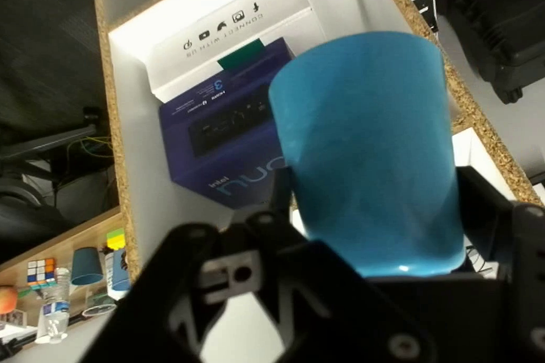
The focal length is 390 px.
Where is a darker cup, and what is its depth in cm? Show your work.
Pixel: (86, 266)
Endpoints: (81, 247), (88, 284)
Size in pixels = √((88 − 81)² + (284 − 247)²) = 38 px
Physical size ≈ 9.8 cm
Depth = focal length × physical size / size in pixels = 390 × 9.8 / 38 = 100.6 cm
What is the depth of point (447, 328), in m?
0.079
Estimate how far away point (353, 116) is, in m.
0.136
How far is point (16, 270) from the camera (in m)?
1.010
